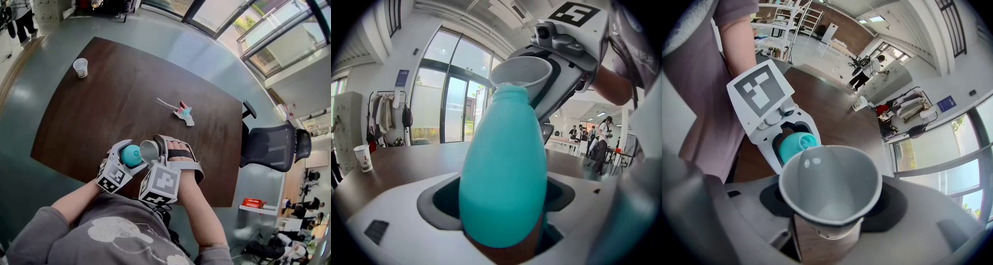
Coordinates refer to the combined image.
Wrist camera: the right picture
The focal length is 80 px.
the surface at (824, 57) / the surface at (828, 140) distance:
15 feet.
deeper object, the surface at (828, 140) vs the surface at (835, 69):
The surface at (835, 69).
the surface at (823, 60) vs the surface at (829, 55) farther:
The surface at (829, 55).
